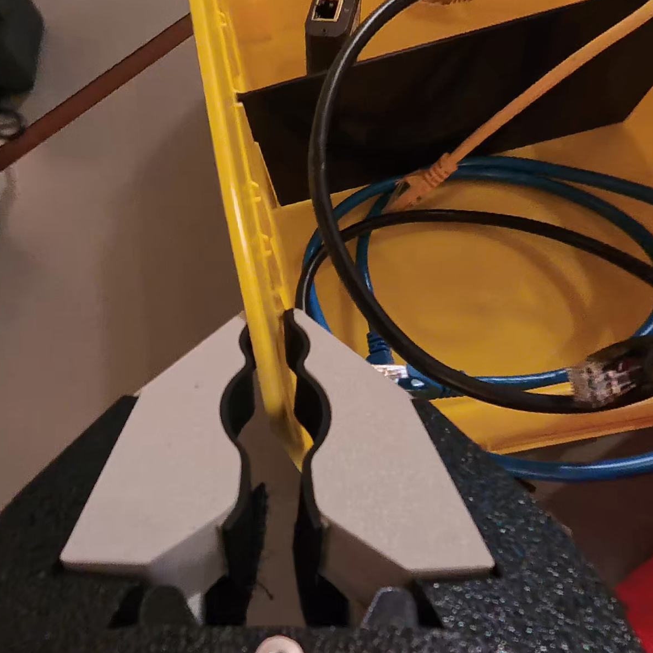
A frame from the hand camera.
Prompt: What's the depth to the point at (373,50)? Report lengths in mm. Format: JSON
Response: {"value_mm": 286}

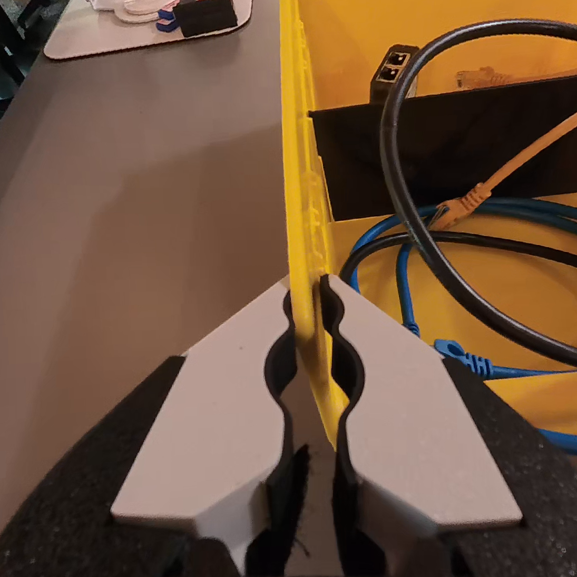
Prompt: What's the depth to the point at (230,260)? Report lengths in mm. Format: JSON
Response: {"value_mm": 276}

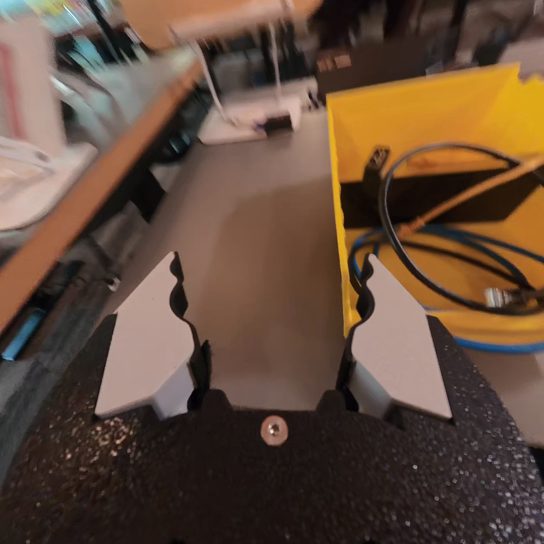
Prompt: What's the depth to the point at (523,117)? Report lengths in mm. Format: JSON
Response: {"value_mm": 246}

